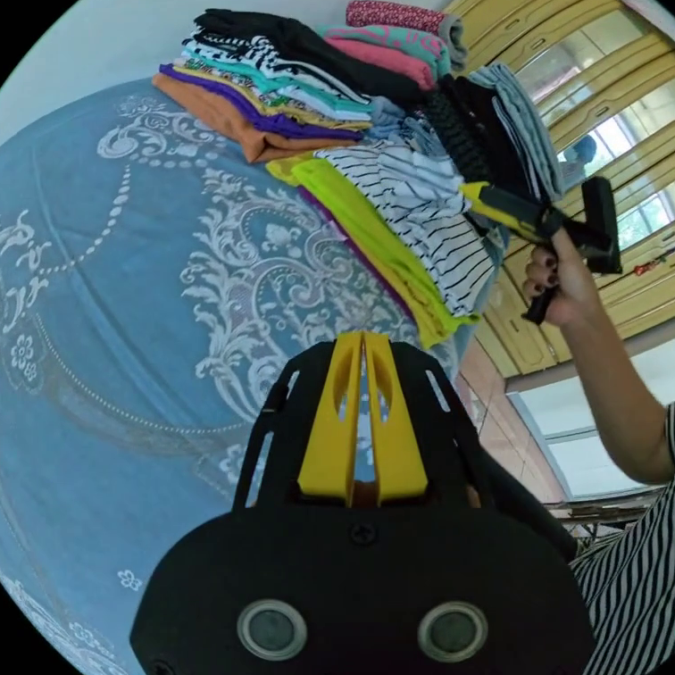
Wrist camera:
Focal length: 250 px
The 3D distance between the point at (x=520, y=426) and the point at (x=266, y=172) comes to 2041 millimetres.
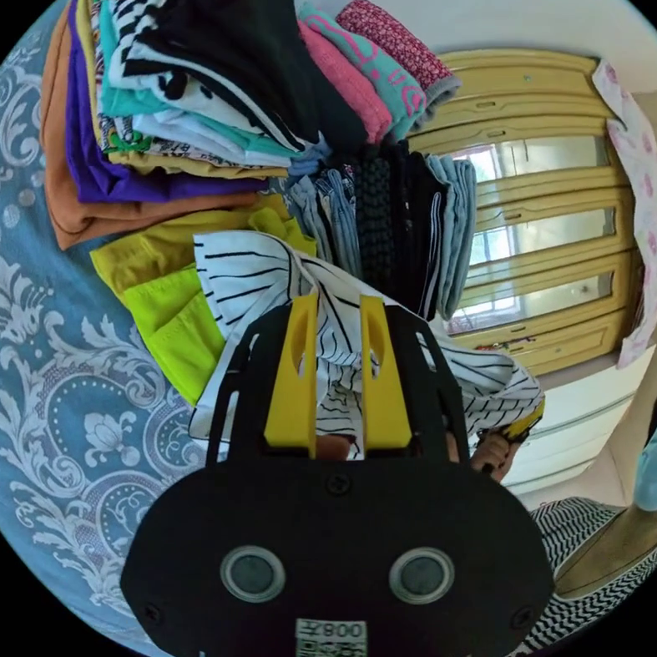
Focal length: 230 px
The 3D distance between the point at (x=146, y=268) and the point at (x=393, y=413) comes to 241 millimetres.
